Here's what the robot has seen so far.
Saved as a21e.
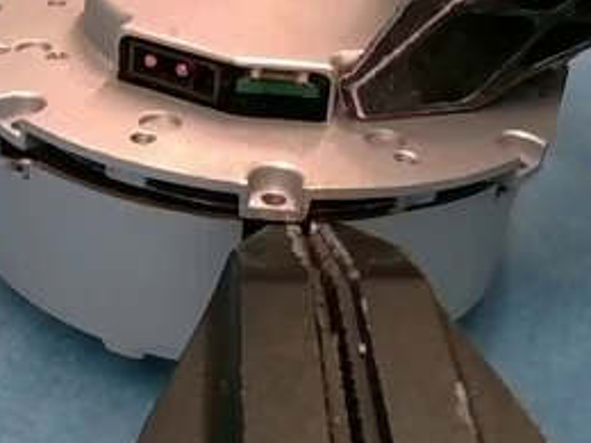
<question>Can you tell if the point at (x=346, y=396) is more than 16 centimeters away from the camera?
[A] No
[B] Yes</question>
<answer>[A] No</answer>
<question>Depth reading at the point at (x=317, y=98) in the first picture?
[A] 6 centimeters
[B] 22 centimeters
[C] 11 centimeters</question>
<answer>[C] 11 centimeters</answer>
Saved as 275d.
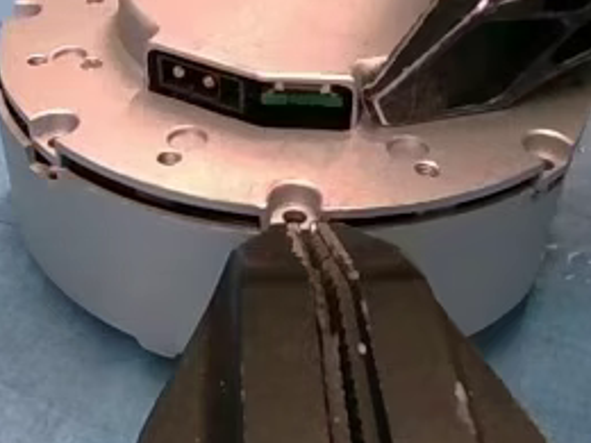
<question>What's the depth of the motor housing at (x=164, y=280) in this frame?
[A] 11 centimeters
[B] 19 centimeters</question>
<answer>[A] 11 centimeters</answer>
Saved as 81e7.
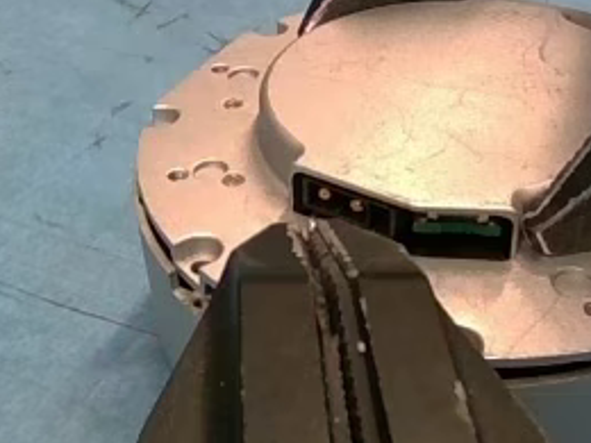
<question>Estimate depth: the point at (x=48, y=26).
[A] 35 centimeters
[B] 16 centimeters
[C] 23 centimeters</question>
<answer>[C] 23 centimeters</answer>
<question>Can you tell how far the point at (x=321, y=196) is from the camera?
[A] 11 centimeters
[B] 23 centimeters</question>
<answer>[A] 11 centimeters</answer>
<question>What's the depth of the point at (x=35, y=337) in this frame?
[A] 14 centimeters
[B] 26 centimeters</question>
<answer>[A] 14 centimeters</answer>
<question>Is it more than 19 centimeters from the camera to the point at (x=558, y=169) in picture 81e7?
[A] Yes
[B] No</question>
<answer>[B] No</answer>
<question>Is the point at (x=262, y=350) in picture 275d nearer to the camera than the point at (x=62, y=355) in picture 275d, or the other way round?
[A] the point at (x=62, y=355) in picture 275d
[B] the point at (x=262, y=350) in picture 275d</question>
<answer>[B] the point at (x=262, y=350) in picture 275d</answer>
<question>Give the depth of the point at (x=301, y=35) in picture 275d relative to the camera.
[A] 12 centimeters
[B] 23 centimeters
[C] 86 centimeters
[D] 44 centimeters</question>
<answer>[A] 12 centimeters</answer>
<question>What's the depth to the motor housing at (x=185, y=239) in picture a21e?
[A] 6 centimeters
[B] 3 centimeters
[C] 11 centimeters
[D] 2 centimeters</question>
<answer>[C] 11 centimeters</answer>
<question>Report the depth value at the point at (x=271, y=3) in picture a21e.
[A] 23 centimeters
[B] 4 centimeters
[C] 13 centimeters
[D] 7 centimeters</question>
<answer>[C] 13 centimeters</answer>
